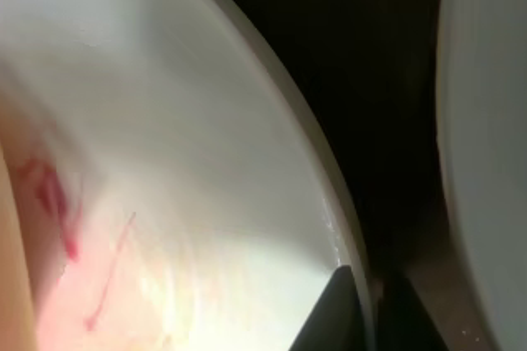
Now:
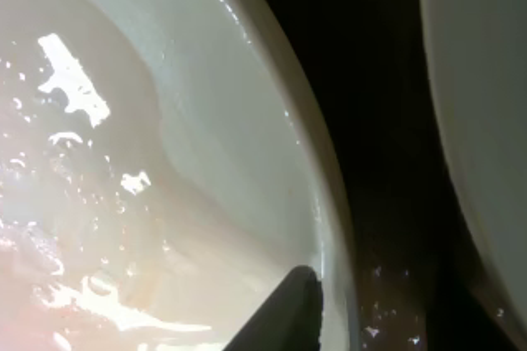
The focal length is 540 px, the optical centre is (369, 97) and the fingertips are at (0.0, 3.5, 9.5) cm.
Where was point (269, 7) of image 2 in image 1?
[288, 73]
